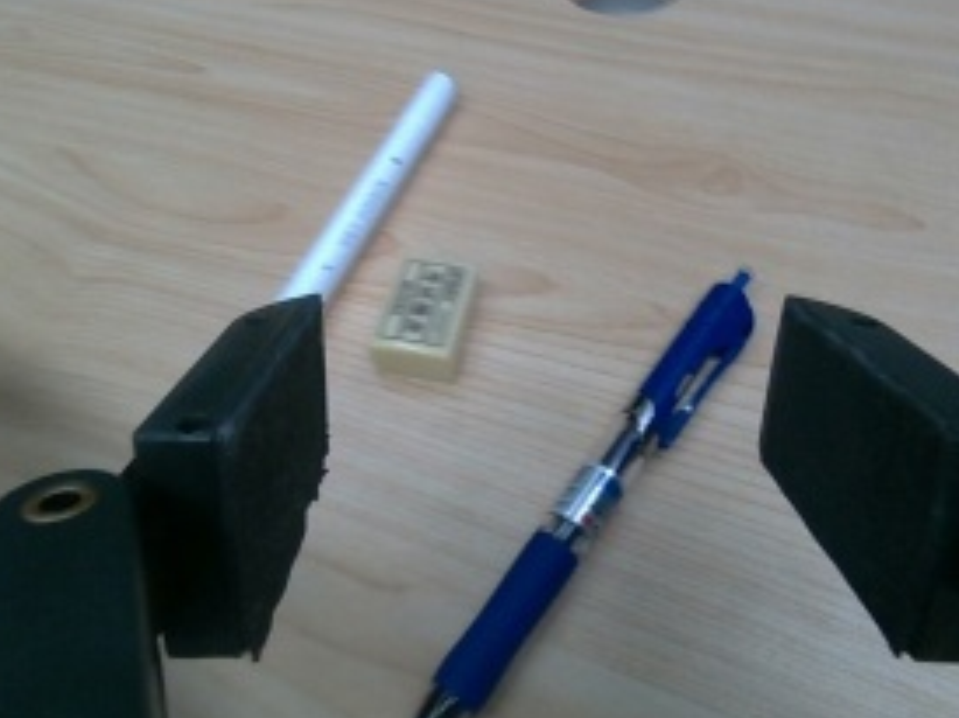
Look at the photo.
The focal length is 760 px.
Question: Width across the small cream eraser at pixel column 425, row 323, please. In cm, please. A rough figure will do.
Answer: 2 centimetres.

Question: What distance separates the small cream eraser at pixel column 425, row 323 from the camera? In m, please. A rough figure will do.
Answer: 0.20 metres.

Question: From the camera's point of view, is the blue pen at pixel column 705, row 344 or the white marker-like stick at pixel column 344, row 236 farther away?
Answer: The white marker-like stick.

